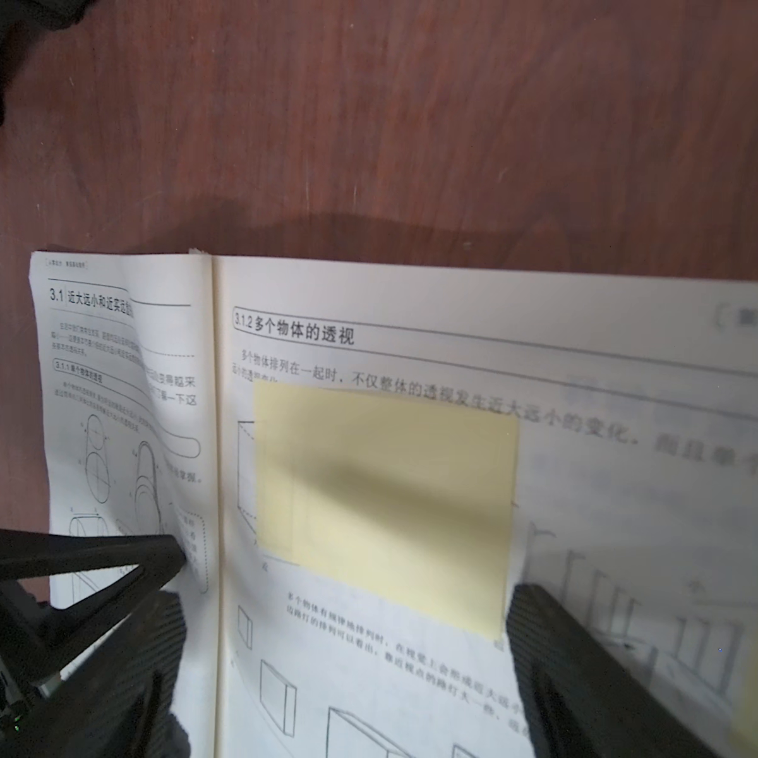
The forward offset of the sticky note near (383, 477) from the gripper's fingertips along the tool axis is 3.1 cm.
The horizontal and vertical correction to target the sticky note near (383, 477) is 0.8 cm to the right and 1.1 cm up.
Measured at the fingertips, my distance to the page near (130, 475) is 15.6 cm.
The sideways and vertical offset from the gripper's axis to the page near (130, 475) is 10.8 cm to the left and 4.7 cm down.
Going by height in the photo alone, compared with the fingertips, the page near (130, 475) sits higher.
